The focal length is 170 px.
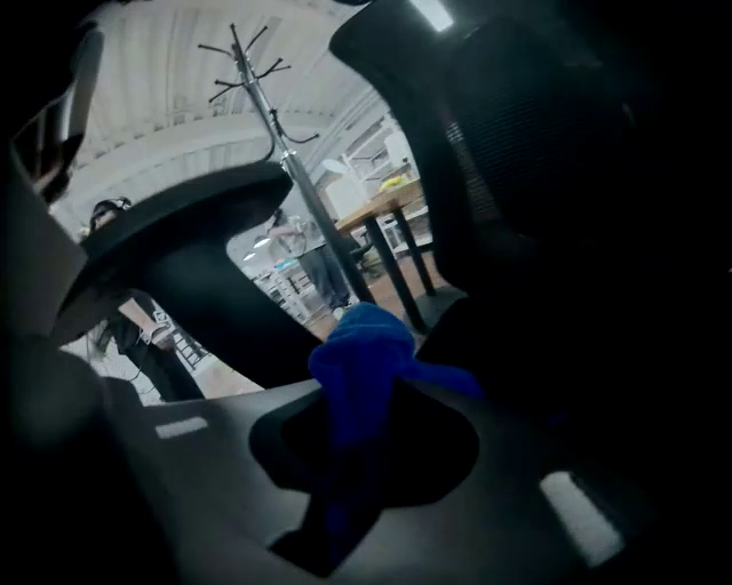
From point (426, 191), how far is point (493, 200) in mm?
67

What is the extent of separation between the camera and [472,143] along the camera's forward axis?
0.108 meters

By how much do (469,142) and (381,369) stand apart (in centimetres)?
18.9

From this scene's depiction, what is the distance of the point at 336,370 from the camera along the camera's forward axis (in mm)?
80

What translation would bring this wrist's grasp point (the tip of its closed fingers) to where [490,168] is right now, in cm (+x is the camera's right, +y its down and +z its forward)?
(11.2, -15.8, 0.6)

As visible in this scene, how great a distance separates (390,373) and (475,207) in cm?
16.4

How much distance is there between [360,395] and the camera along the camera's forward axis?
0.260 ft

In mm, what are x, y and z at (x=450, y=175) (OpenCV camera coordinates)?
(78, -109, 138)

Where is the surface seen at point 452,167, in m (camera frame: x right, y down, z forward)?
(0.079, -0.114, 0.132)

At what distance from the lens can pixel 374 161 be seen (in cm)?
224.1

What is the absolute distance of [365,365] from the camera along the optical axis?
82 millimetres

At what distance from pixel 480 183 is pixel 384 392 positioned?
18.2 centimetres

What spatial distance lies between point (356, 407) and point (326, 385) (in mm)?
19

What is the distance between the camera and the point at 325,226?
17.85 inches

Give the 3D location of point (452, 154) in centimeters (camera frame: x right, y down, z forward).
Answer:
(7.7, -12.4, 12.5)

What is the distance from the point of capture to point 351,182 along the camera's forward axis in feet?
2.362

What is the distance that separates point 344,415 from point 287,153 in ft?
1.873

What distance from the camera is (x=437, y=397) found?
0.204 ft

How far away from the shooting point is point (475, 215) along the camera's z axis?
0.146 metres
